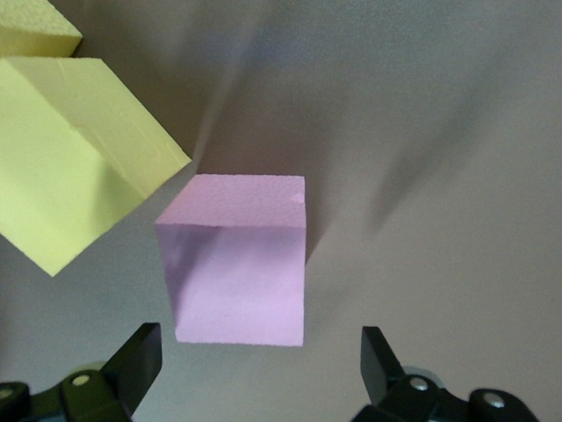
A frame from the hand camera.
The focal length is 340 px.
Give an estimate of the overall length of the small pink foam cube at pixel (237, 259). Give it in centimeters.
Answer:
8.2
